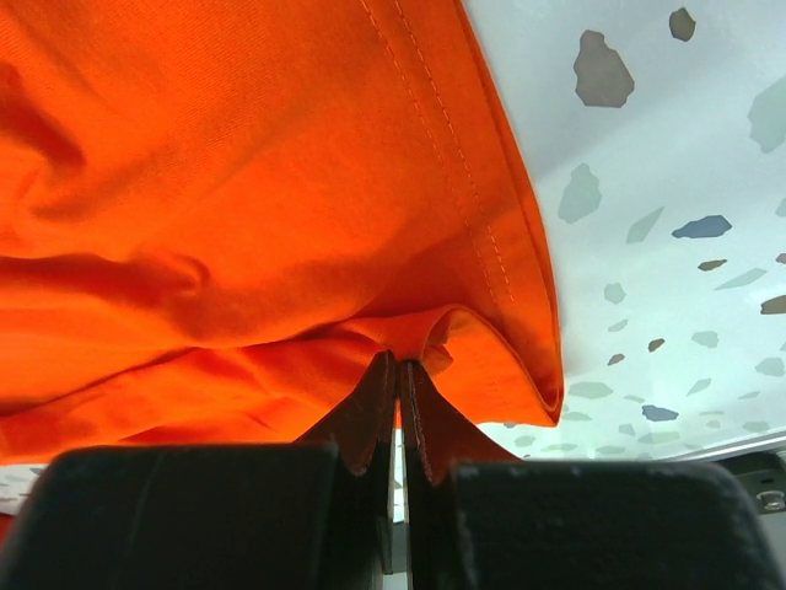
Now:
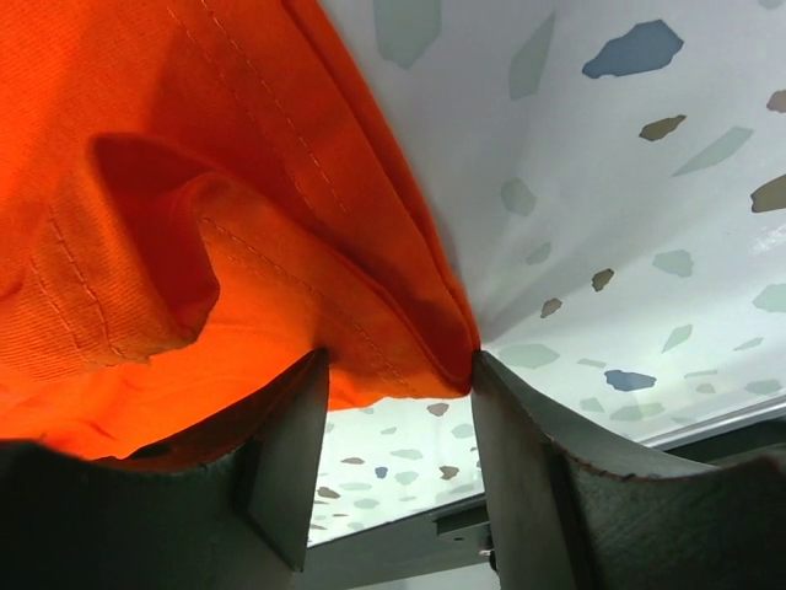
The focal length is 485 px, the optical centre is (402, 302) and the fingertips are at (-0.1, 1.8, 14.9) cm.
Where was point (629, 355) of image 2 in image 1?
[662, 396]
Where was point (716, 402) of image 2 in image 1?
[720, 435]
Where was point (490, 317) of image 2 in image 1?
[573, 362]
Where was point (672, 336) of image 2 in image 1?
[695, 385]
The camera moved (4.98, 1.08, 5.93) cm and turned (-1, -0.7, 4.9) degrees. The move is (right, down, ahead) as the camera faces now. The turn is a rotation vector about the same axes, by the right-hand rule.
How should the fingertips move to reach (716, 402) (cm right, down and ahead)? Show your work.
Match in image 1: (720, 435)
Lens distortion: small, but the parallax is too slight for a reliable depth
Depth by eye: about 18.4 cm
Right of the camera: about 12.1 cm
Down from the camera: about 3.8 cm
From the fingertips = (right, down, depth) - fingertips = (12.1, 3.8, 18.4) - (-0.1, 1.8, 14.9) = (12.2, 2.0, 3.5) cm
Between the fingers? no
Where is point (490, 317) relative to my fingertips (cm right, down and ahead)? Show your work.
Match in image 1: (573, 362)
Lens distortion: small
Without the rotation = (573, 362) rotated by (1, 0.7, -4.9) degrees = (584, 339)
Parallax in x = 584 - 490 = 94 px
Pixels from centre = 584 - 402 = 182 px
Depth = (focal length * move right - pixels from centre * move ahead) / parallax = (485 * 4.98 - 182 * 5.93) / 94 = (2415.3 - 1079.26) / 94 = 1336.04 / 94 = 14.2 cm
Right of the camera = (x - centre x) * depth / focal length = (490 - 402) * 14.2 / 485 = 2.6 cm
Down from the camera = (y - centre y) * depth / focal length = (317 - 302) * 14.2 / 485 = 0.4 cm
From the fingertips = (right, down, depth) - fingertips = (2.6, 0.4, 14.2) - (-0.1, 1.8, 14.9) = (2.7, -1.4, -0.7) cm
Between the fingers? maybe
